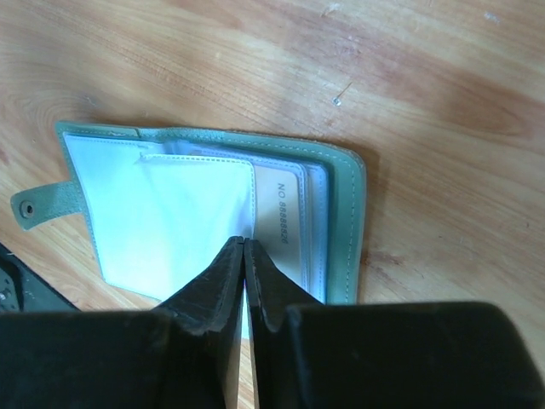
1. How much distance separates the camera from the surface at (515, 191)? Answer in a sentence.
The distance from the camera to the surface at (515, 191) is 107 mm.
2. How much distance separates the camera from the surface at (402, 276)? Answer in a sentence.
The distance from the camera to the surface at (402, 276) is 137 mm.
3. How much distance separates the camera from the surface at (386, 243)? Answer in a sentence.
The distance from the camera to the surface at (386, 243) is 134 mm.
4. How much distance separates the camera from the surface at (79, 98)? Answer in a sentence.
The distance from the camera to the surface at (79, 98) is 180 mm.
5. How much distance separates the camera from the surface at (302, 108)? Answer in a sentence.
The distance from the camera to the surface at (302, 108) is 126 mm.
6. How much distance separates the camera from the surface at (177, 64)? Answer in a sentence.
The distance from the camera to the surface at (177, 64) is 142 mm.
